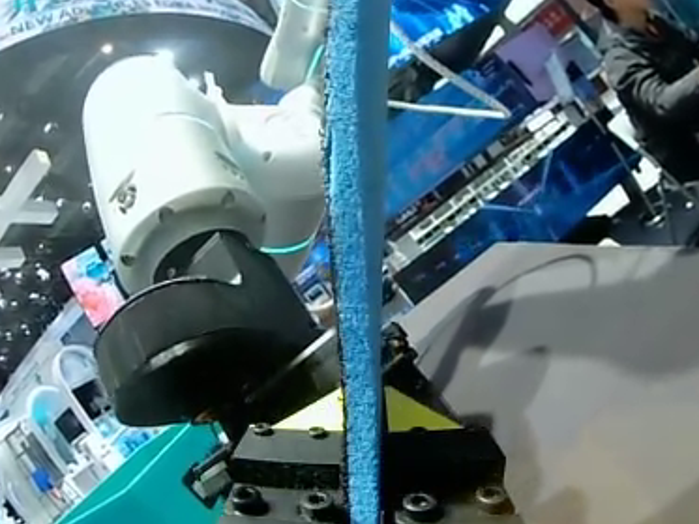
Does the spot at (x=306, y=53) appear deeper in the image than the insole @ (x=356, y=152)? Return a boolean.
true
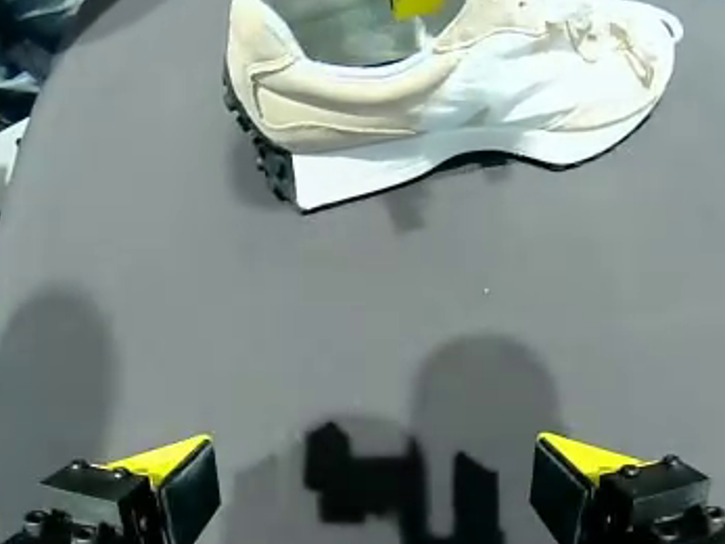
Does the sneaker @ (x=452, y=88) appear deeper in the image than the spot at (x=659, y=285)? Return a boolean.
false
